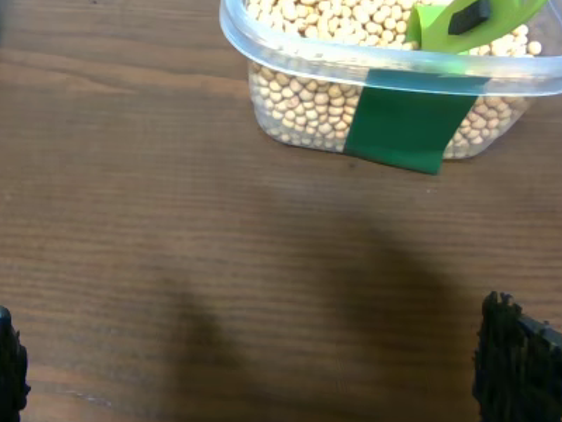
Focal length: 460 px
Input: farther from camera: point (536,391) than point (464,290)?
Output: no
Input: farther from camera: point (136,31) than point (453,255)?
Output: yes
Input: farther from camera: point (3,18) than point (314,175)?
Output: yes
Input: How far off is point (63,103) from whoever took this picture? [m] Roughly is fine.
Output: The camera is 0.24 m from point (63,103).
